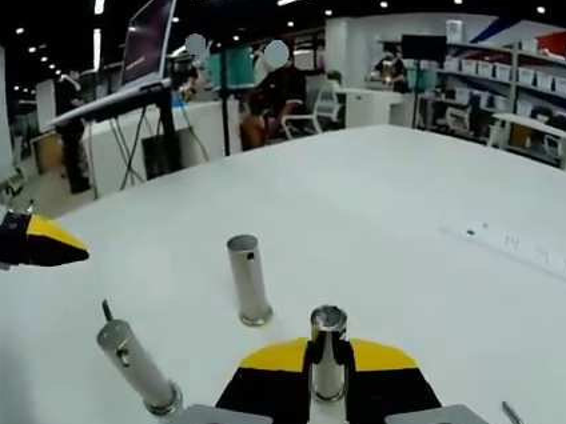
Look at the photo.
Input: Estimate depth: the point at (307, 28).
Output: 534.6 centimetres.
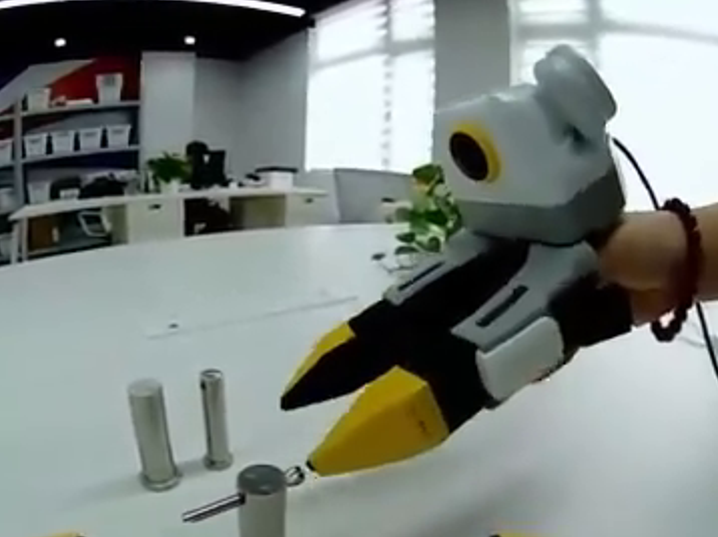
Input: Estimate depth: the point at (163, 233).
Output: 271.2 centimetres.
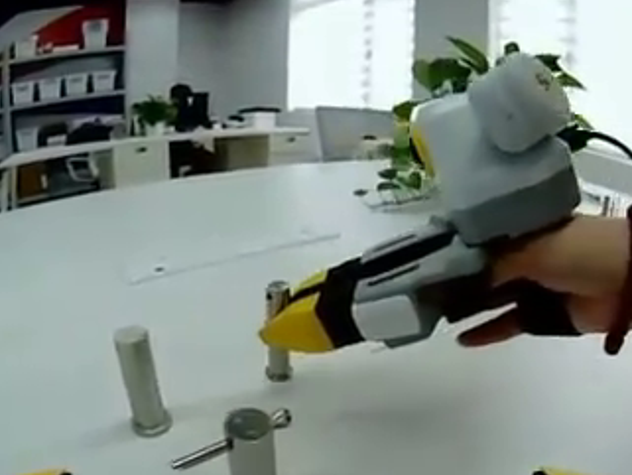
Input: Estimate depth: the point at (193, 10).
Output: 501.8 centimetres.
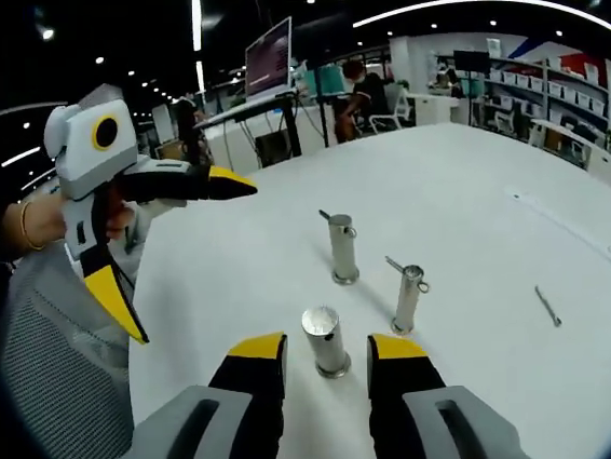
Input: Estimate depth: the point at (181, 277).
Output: 25.9 centimetres.
